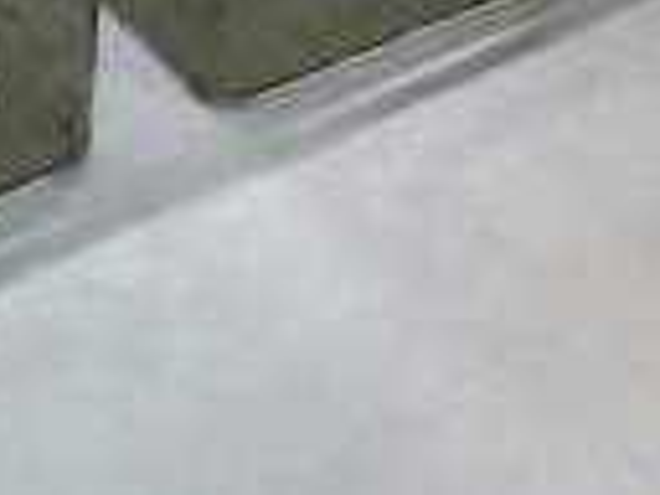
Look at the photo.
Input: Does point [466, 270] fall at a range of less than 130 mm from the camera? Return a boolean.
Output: False
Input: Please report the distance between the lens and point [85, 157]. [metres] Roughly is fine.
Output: 0.28 m.
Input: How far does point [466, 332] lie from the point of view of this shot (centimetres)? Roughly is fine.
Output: Roughly 26 cm from the viewpoint.
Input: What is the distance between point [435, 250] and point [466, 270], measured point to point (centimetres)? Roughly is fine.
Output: roughly 1 cm
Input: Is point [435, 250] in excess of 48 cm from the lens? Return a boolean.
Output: False
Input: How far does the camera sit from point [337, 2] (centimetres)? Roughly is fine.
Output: Somewhere near 30 cm.
